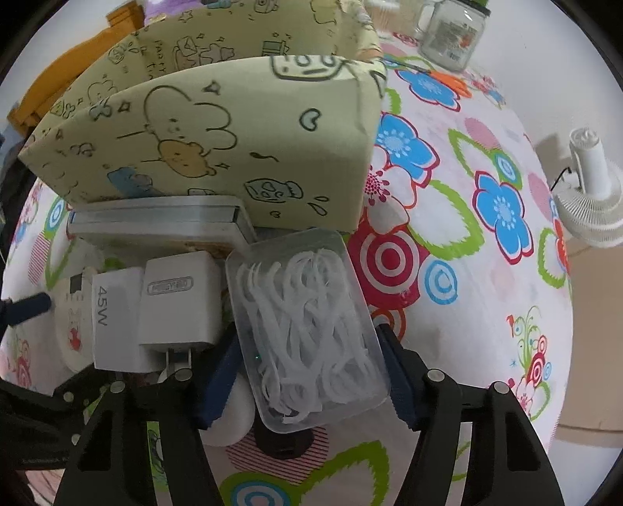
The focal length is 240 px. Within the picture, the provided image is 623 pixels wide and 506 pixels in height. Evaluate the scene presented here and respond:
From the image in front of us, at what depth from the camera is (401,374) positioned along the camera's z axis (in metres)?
0.077

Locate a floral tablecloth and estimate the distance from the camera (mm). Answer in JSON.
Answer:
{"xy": [447, 240], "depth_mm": 139}

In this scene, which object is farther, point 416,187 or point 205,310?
point 416,187

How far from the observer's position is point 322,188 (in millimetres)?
87

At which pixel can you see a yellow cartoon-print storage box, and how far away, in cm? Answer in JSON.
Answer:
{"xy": [218, 144], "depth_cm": 6.7}

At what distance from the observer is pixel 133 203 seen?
94 mm

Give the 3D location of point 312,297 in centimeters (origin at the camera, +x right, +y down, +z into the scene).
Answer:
(0.1, 1.4, 10.8)

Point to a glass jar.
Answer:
(451, 34)

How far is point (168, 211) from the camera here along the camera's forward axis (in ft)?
0.306

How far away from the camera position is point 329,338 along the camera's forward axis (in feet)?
0.335

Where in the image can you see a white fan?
[592,195]

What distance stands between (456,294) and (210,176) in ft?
0.486

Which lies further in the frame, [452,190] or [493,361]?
[452,190]

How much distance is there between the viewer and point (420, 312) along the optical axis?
126 mm

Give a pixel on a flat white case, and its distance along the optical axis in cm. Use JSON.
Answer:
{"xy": [155, 225], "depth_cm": 9.2}

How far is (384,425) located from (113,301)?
0.536 feet

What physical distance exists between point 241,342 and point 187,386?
3.7 centimetres

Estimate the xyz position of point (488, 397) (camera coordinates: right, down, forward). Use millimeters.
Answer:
(64, 47, 58)

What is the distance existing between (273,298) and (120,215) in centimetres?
9.1

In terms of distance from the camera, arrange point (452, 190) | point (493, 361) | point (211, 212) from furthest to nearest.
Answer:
point (452, 190), point (493, 361), point (211, 212)

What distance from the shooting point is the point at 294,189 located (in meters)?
0.089

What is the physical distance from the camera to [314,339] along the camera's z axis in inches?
4.01
